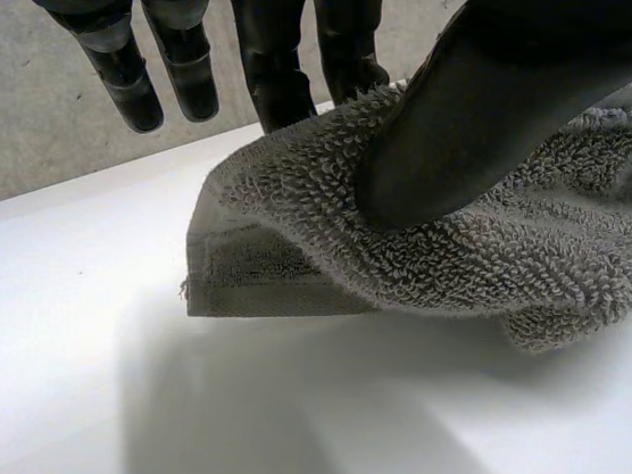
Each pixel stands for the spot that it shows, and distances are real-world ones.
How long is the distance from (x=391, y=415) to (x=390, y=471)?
2.1 cm

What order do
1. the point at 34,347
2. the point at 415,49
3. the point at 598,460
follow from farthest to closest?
the point at 415,49 → the point at 34,347 → the point at 598,460

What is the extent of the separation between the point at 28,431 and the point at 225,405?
0.272 ft

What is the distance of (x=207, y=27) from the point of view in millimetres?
645

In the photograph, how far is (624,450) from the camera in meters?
0.129

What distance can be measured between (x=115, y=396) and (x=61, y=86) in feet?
1.776

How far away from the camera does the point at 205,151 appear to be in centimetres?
59.3

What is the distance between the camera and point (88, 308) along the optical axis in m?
0.263

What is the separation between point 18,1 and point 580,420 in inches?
27.32

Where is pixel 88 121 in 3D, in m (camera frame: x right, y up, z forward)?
(-0.311, 0.158, 0.621)

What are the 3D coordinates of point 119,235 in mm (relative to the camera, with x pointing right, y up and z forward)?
(-156, 1, 360)

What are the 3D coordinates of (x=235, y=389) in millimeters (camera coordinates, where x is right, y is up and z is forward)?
(-33, -62, 182)

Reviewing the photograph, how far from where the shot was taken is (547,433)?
0.453 feet

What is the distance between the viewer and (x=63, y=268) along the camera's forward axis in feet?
1.063

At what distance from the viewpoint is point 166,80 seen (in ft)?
2.101

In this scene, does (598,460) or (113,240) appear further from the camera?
(113,240)

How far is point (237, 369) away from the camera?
19.3 centimetres

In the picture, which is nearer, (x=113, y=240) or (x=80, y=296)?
(x=80, y=296)

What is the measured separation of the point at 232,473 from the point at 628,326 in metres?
0.160

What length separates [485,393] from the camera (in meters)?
0.156

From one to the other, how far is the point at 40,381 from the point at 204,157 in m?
0.392

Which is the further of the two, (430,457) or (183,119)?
(183,119)

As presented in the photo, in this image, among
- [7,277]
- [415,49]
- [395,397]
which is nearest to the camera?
[395,397]
